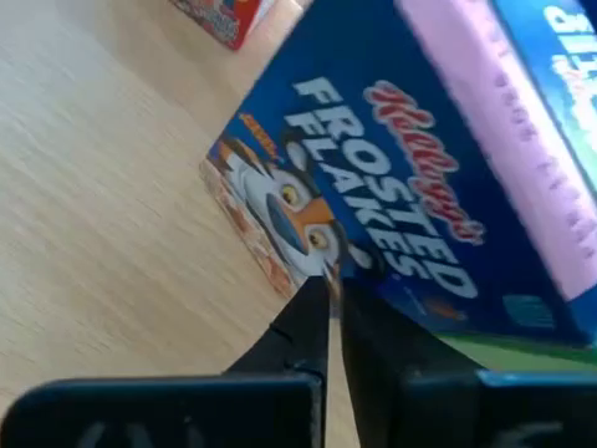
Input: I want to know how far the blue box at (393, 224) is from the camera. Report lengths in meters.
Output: 0.081
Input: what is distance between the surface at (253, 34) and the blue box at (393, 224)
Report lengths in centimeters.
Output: 13.6
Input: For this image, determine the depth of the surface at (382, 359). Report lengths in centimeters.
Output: 6.5
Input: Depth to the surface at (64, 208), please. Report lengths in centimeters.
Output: 14.5
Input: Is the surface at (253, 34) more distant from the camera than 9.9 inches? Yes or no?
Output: no
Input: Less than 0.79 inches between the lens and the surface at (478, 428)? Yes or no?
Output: no
